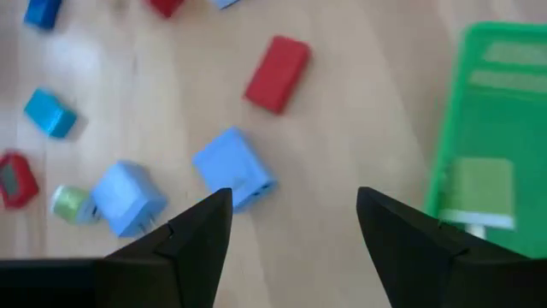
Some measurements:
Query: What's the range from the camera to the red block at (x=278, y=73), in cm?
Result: 23.4
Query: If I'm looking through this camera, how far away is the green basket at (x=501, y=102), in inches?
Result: 7.6
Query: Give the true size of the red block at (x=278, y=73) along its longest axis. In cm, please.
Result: 6.5
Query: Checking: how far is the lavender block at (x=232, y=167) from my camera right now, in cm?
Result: 21.9
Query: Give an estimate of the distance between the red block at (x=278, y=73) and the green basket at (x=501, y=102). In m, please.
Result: 0.165
